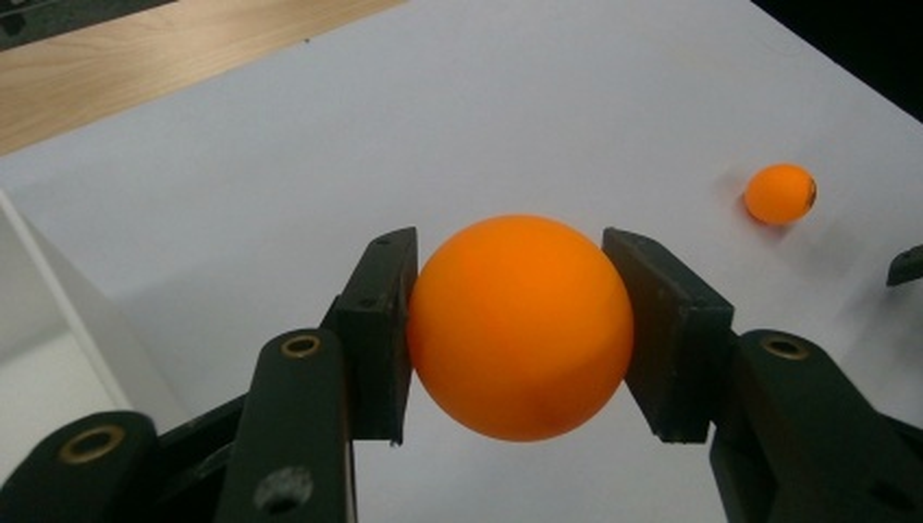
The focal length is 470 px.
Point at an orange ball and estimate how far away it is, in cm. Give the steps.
Pixel: (521, 325)
Edge pixels: (408, 329), (632, 329)
Span in pixels = 632 - 408 = 224 px
Real span: about 4.2 cm
Distance = focal length * real span / span in pixels = 470 * 4.2 / 224 = 8.8 cm
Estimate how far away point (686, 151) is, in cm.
34.8
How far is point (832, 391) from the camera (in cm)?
6.3
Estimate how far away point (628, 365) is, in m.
0.090
